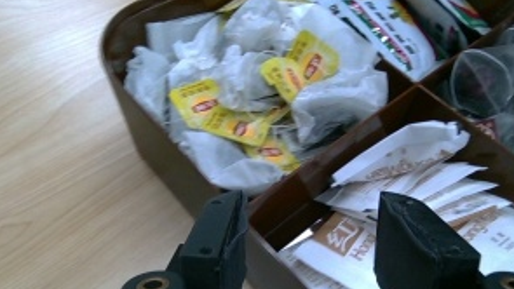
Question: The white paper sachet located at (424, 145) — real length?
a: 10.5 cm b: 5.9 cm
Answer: b: 5.9 cm

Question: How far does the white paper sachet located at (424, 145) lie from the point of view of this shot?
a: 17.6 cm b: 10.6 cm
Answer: a: 17.6 cm

